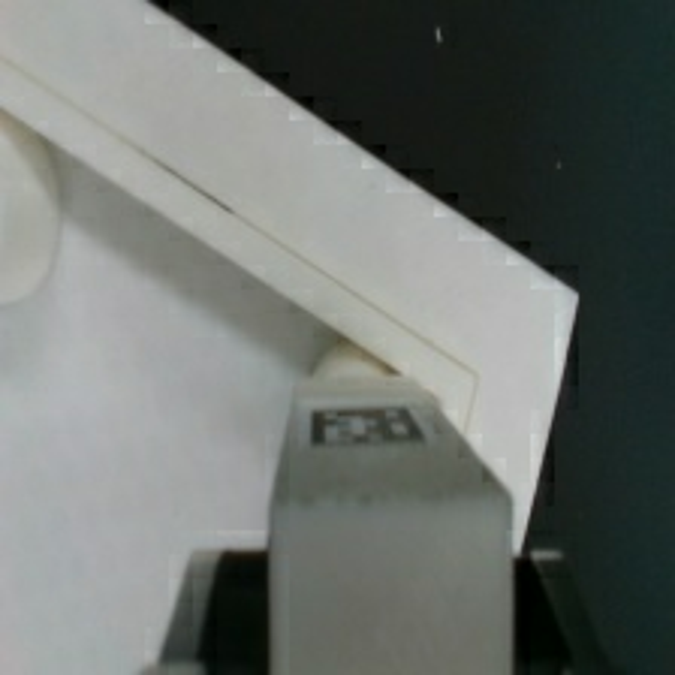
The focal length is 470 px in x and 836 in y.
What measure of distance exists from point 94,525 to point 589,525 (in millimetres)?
162

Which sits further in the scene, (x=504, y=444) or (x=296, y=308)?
(x=296, y=308)

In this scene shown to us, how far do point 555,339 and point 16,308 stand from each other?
16.2 cm

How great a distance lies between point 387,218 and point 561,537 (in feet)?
0.293

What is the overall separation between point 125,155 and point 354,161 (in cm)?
5.9

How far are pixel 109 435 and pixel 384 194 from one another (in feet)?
0.328

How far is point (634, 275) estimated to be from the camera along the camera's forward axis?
0.151m

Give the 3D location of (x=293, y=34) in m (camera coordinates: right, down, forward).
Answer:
(-0.015, -0.052, 0.147)

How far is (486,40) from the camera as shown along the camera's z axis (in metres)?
0.147

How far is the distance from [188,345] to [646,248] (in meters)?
0.146

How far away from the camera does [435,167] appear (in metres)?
0.150

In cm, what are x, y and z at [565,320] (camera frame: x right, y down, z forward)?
(5.7, -0.2, 12.3)

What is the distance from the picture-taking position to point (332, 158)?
12.0 centimetres

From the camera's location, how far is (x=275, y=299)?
0.151m

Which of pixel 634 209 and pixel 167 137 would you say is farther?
pixel 634 209

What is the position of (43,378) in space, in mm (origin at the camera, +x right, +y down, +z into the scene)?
(-96, 8, 153)

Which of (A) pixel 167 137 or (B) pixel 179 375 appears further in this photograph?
(B) pixel 179 375

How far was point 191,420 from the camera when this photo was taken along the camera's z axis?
15.4 centimetres

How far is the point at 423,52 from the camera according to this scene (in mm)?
147

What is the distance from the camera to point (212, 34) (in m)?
0.148

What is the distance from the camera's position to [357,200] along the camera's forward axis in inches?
4.77
